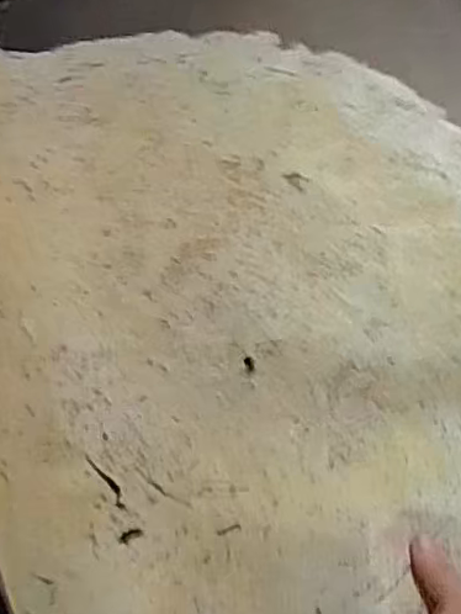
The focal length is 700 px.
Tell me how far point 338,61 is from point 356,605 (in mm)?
485

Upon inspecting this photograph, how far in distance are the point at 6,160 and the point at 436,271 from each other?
1.156 feet

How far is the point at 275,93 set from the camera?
0.66m

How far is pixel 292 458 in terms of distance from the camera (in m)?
0.49

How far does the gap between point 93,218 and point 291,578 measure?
33.1 centimetres

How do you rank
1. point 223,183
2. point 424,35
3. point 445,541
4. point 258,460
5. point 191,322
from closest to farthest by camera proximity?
point 445,541
point 258,460
point 191,322
point 223,183
point 424,35

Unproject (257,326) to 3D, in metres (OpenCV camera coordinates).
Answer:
(0.021, 0.016, 0.542)

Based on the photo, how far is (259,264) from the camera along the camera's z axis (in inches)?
22.47

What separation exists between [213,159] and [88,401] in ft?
0.81

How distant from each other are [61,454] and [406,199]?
1.159 ft

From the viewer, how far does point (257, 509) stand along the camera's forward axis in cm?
45.5

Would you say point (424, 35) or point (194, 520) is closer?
point (194, 520)

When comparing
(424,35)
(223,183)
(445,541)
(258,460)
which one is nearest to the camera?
(445,541)

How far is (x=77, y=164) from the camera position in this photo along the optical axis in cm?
61.9

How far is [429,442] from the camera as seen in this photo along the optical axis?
1.650 ft

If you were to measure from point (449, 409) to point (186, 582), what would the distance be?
9.13 inches

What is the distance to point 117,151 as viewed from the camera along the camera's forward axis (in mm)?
631

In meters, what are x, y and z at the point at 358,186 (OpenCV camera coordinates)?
(0.108, -0.099, 0.606)

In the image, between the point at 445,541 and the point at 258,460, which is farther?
the point at 258,460

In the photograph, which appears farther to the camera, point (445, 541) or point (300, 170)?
point (300, 170)

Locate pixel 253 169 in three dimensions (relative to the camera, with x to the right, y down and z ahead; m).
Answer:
(0.020, -0.115, 0.617)

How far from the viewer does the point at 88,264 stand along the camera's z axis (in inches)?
22.28

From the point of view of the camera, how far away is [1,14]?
76.1 cm
